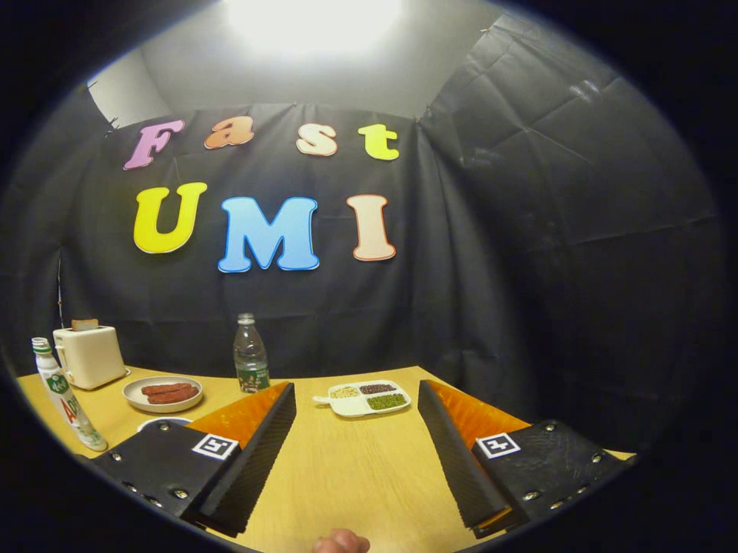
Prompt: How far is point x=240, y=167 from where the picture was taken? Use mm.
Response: 791 mm

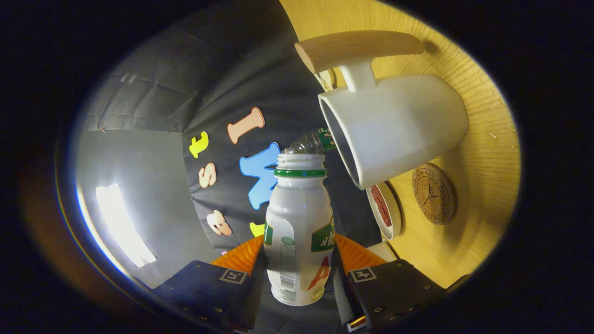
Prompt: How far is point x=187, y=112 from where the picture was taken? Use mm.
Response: 798 mm

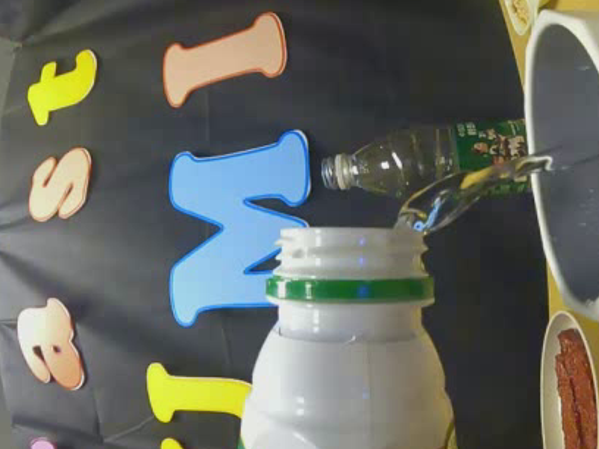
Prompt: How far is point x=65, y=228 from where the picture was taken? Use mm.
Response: 1003 mm

